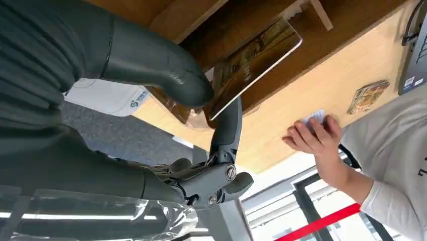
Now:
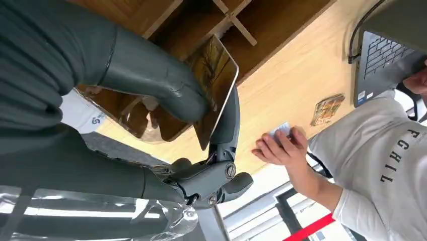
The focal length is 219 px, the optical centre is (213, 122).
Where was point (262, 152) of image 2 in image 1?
[293, 139]
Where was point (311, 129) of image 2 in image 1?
[347, 117]
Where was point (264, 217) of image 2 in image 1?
[281, 203]
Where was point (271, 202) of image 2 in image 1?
[289, 189]
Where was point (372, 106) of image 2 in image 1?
[412, 95]
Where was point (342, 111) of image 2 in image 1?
[383, 98]
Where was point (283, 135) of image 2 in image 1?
[317, 123]
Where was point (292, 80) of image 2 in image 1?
[335, 64]
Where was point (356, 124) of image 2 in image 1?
[393, 113]
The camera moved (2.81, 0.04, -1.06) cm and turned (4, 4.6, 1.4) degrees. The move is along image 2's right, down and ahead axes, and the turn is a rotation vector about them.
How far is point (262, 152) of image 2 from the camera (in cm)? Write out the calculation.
Same point in image 1: (293, 139)
Lens distortion: small
With the camera's turn undone = (293, 139) rotated by (-4, -4.6, -1.4) degrees = (275, 152)
Disparity in x = 275 − 262 = 13 px
Pixels from centre = 275 − 213 = 62 px
Depth = (focal length × move right − pixels from centre × move ahead) / disparity = (219 × 2.81 − 62 × (-1.06)) / 13 = (615.39 − (-65.72)) / 13 = 681.11 / 13 = 52.4 cm
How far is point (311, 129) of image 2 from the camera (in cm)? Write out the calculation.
Same point in image 1: (347, 117)
Lens distortion: small
With the camera's turn undone = (347, 117) rotated by (-4, -4.6, -1.4) degrees = (324, 129)
Disparity in x = 324 − 311 = 13 px
Pixels from centre = 324 − 213 = 111 px
Depth = (focal length × move right − pixels from centre × move ahead) / disparity = (219 × 2.81 − 111 × (-1.06)) / 13 = (615.39 − (-117.66)) / 13 = 733.05 / 13 = 56.4 cm
